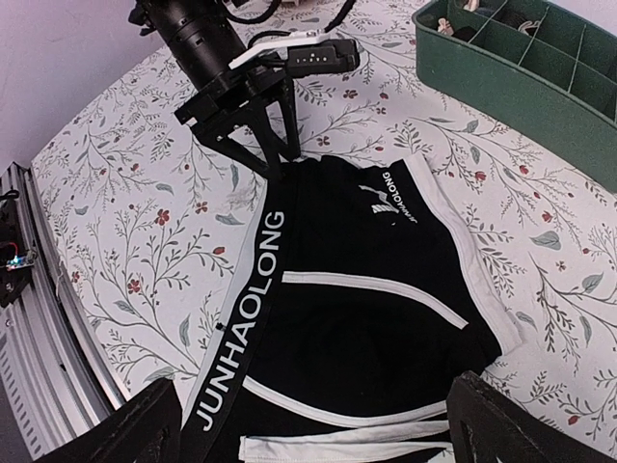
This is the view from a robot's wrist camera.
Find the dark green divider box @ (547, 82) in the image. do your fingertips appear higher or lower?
Lower.

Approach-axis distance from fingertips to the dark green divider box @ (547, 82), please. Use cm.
19.5 cm.

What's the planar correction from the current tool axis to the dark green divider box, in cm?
Right: 21.4 cm, up: 11.2 cm.

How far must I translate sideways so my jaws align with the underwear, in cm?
Right: 3.7 cm.

